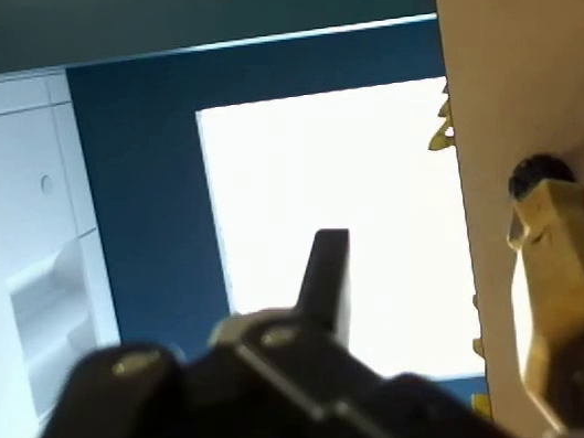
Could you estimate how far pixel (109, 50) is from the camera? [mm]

2127 mm or so.

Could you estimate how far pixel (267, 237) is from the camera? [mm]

3598 mm or so.

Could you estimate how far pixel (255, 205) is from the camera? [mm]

3565 mm or so.

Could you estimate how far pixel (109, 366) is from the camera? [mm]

111 mm or so.

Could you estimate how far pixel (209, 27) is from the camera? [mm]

2040 mm or so.

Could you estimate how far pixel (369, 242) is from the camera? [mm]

3422 mm or so.

